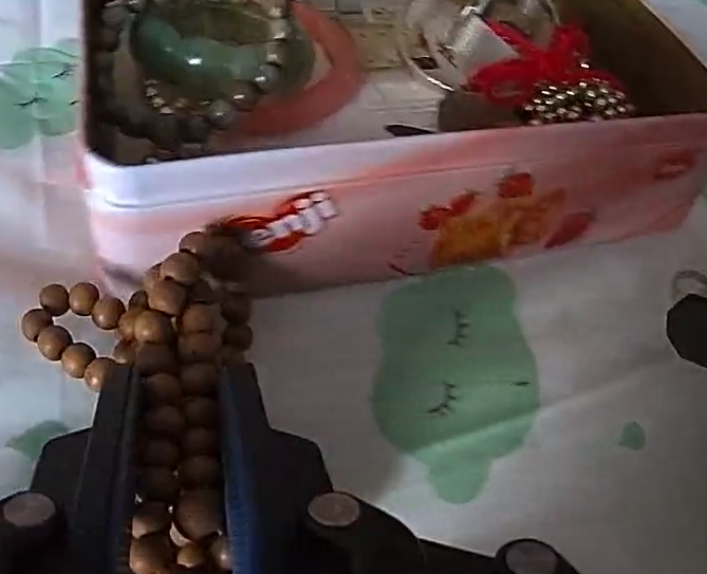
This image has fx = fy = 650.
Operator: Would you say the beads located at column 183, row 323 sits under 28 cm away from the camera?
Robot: yep
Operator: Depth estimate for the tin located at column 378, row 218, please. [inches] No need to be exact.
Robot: Roughly 6 in.
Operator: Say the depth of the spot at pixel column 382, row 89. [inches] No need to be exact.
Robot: Roughly 9 in.
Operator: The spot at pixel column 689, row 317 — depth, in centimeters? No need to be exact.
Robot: Roughly 16 cm.
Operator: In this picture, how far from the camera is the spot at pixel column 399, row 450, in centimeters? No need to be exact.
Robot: 15 cm.
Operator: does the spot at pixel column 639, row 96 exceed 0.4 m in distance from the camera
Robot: nope
